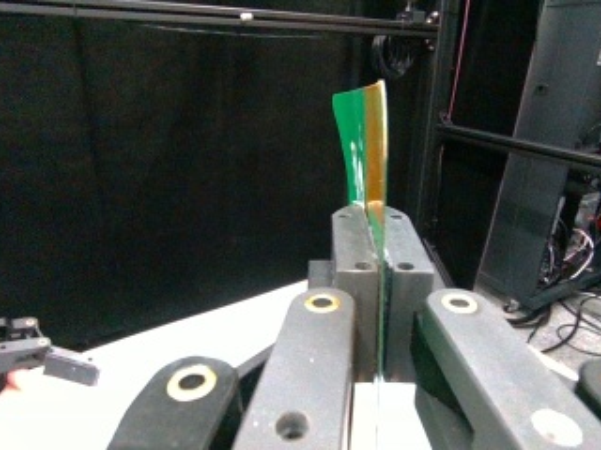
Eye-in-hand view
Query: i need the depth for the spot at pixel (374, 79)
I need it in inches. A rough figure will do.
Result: 53 in
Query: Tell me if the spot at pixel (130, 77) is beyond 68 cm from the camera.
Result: yes
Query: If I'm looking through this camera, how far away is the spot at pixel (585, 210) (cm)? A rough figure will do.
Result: 161 cm
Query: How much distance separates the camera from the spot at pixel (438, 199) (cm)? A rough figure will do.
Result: 148 cm
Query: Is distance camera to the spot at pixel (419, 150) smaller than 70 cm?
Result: no
